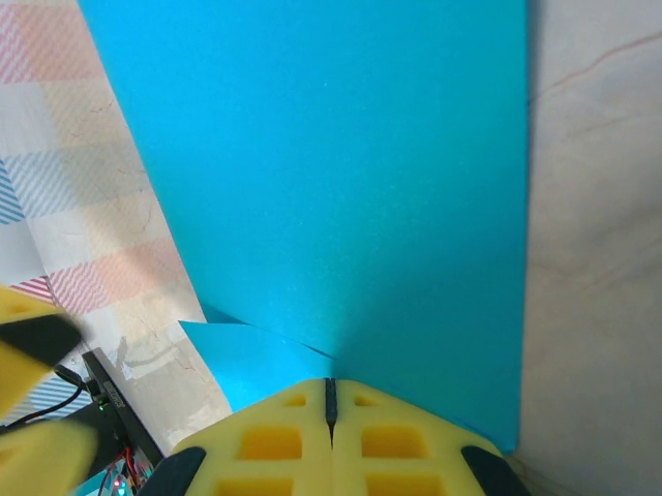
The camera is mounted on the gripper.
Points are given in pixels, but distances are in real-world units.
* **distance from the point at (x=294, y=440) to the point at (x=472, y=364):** 3.3 centimetres
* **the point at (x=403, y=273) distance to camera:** 6.7 centimetres
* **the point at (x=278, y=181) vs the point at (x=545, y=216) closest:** the point at (x=545, y=216)
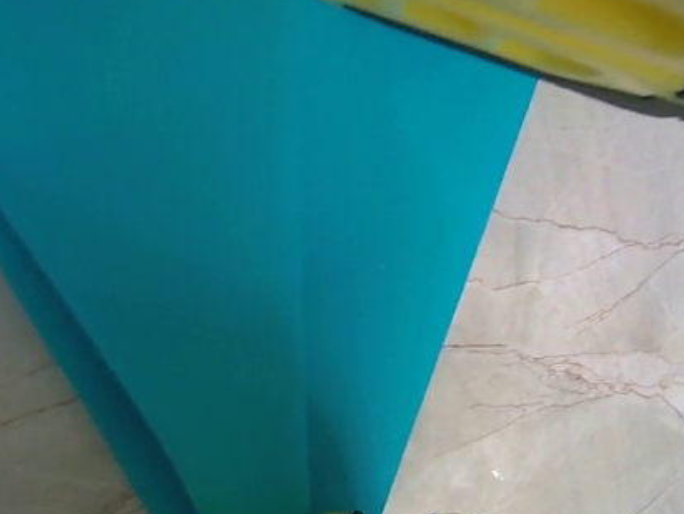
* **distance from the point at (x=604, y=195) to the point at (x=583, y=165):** 1.0 centimetres
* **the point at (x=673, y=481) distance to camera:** 17.1 centimetres
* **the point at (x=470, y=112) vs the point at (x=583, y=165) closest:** the point at (x=470, y=112)
